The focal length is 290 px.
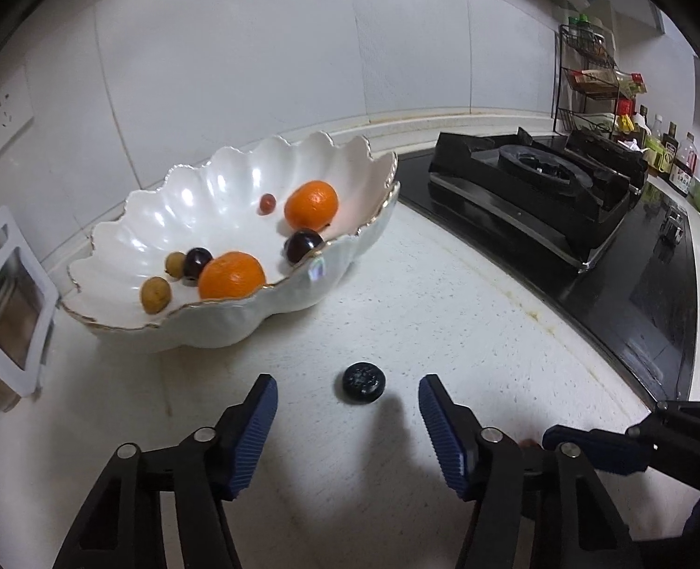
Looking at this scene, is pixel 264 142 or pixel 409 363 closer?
pixel 409 363

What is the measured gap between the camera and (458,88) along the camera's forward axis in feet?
1.413

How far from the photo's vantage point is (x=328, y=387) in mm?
149

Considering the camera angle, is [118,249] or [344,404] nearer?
[344,404]

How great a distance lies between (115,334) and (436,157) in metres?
0.324

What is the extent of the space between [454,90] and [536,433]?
55.9cm

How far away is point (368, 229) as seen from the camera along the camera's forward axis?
0.489 feet

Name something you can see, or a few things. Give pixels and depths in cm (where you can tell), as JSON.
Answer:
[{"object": "black gas stove", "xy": [537, 185]}, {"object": "dark blueberry", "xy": [363, 382], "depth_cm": 13.6}, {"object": "scalloped white bowl", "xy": [360, 236], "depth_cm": 14.6}, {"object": "white speckled countertop", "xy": [398, 315], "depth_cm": 18.1}, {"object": "wire rack", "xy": [593, 77]}]

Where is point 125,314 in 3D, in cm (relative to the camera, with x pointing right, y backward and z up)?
(-16.4, -16.2, -1.9)

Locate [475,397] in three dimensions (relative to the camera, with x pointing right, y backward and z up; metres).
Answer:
(0.068, -0.134, -0.059)

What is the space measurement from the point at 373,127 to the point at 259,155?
190 mm

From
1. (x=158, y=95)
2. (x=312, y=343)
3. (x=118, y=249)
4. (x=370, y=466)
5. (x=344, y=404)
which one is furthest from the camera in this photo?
(x=158, y=95)

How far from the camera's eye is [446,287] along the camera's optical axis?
196 millimetres

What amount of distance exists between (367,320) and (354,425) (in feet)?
0.225

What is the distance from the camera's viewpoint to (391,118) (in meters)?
0.414

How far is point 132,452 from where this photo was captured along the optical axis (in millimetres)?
55

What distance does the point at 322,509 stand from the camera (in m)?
0.101

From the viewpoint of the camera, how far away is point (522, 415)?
0.121m
